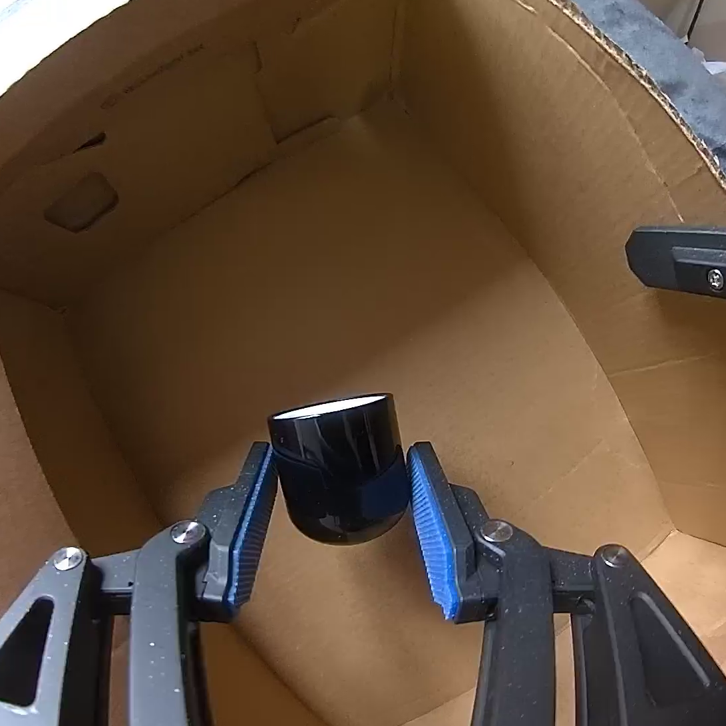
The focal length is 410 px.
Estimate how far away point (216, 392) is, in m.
0.171
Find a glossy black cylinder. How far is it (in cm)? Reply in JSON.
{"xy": [339, 458], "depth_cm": 10.0}
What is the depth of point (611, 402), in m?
0.164
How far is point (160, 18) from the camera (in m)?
0.086
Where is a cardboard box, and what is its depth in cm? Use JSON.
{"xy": [351, 157], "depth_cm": 18.3}
